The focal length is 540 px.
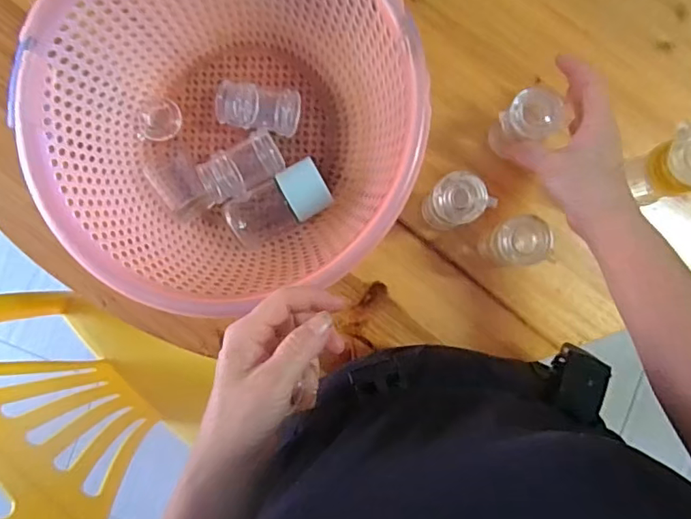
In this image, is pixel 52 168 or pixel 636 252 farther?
pixel 52 168

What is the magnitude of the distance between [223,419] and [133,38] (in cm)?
41.6

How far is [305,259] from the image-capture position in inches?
19.67

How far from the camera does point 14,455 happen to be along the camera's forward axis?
584mm

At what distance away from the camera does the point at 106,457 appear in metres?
0.672

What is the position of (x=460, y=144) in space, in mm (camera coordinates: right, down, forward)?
(117, -120, 564)

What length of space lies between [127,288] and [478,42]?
1.422 ft

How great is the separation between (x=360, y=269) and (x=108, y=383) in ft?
1.732

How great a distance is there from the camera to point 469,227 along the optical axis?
22.06 inches

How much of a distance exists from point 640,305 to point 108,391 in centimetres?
74.5

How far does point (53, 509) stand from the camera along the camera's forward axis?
0.558 m

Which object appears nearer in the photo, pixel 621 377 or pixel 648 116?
pixel 621 377

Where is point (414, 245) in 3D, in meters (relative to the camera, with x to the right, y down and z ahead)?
(0.070, -0.014, 0.564)

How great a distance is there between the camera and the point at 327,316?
0.353m

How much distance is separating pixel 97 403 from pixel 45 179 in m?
0.434

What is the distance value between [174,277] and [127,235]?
0.073m

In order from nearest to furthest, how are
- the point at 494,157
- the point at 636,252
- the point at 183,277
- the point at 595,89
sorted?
the point at 636,252, the point at 595,89, the point at 183,277, the point at 494,157

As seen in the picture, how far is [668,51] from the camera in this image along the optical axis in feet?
1.846

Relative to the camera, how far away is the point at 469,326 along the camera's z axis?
558mm

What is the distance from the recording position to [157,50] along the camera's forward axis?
56.1cm

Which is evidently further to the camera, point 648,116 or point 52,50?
point 648,116

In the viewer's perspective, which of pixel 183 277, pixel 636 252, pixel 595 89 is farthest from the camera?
pixel 183 277

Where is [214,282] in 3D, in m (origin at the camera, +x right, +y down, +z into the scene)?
(-0.123, 0.022, 0.492)
